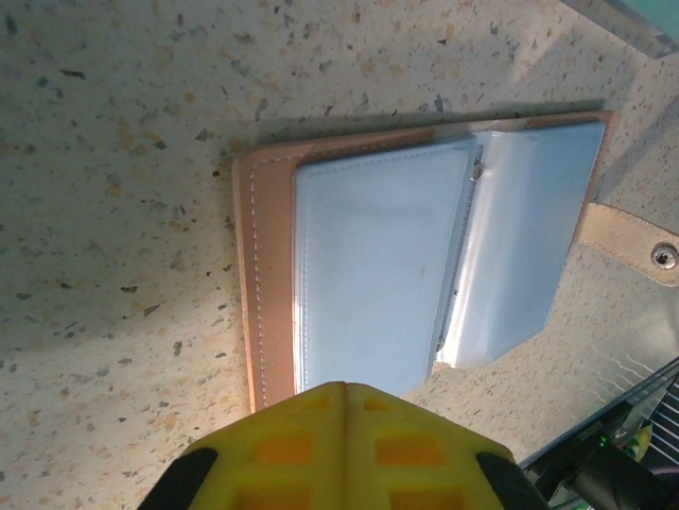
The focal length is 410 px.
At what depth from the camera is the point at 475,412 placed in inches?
9.25

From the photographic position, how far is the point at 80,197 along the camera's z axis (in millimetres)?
78

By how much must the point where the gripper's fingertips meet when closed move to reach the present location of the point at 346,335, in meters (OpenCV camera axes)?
(0.001, -0.010, 0.033)

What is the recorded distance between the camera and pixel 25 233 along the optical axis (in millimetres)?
75

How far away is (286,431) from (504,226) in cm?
11.0

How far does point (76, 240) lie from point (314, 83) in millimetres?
60

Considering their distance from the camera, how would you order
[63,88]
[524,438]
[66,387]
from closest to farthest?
1. [63,88]
2. [66,387]
3. [524,438]

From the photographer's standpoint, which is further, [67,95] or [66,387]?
[66,387]

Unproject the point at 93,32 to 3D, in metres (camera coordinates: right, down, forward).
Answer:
(-0.041, -0.037, 0.068)

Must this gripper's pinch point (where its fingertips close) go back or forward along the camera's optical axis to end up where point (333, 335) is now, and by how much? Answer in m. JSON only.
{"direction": "forward", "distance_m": 0.030}

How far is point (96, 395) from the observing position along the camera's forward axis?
0.098 meters

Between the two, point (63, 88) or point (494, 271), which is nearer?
point (63, 88)

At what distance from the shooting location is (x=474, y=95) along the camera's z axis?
0.407 ft

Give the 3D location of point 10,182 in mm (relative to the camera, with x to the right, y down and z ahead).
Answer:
(-57, -13, 71)

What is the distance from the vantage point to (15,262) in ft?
0.251

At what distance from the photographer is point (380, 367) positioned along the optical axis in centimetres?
14.2

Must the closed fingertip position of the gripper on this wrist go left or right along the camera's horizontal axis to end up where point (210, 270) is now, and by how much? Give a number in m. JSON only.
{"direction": "left", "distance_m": 0.033}

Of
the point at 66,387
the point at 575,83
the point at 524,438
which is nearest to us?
the point at 66,387

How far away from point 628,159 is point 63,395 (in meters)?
0.246

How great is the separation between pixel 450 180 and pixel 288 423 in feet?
0.264

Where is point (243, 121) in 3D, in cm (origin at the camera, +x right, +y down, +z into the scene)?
(-2.1, -2.9, 8.9)

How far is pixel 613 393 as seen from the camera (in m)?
0.425

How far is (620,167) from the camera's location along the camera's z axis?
0.201 meters

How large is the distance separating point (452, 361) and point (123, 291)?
5.13 inches

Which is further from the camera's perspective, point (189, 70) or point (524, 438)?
point (524, 438)

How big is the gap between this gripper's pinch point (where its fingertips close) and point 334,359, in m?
0.035

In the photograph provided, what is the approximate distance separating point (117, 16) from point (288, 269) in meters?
0.063
